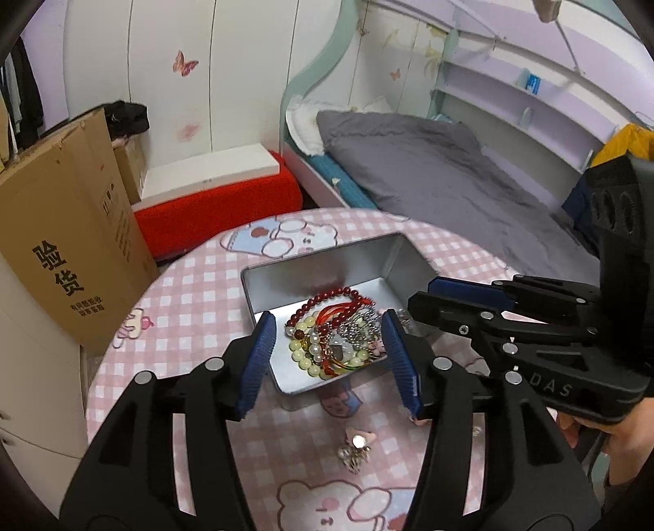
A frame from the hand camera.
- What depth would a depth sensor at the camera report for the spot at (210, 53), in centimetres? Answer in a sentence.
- Relative to the camera, the spot at (210, 53) sits at a depth of 77.1 cm.
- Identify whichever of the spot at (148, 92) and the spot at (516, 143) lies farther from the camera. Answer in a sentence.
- Of the spot at (148, 92) and the spot at (516, 143), the one farther from the camera is the spot at (516, 143).
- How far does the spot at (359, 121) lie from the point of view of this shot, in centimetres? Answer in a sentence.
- The camera is separated from the spot at (359, 121) by 108.7 cm.
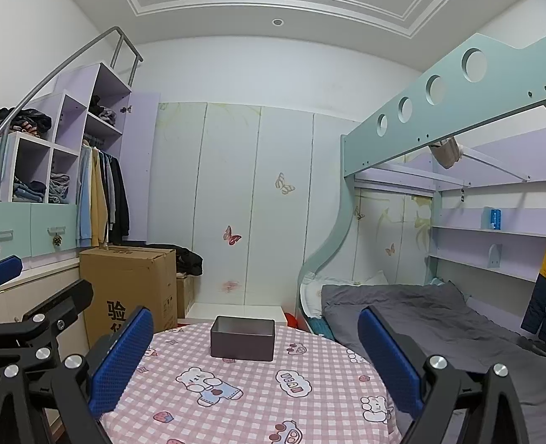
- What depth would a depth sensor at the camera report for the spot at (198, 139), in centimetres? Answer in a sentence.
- Relative to the camera, the spot at (198, 139) sits at a depth of 171.9 cm.
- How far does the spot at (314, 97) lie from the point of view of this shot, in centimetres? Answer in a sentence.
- The camera is separated from the spot at (314, 97) by 182.5 cm.
